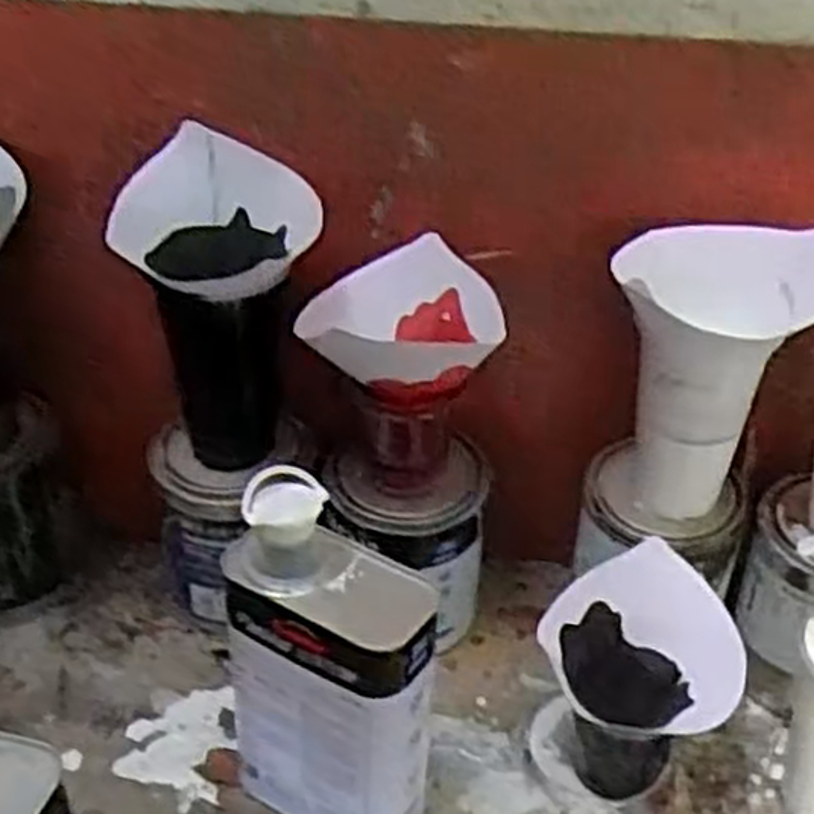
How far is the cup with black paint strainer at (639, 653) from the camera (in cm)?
68.0
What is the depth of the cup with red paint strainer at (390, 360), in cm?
70.3
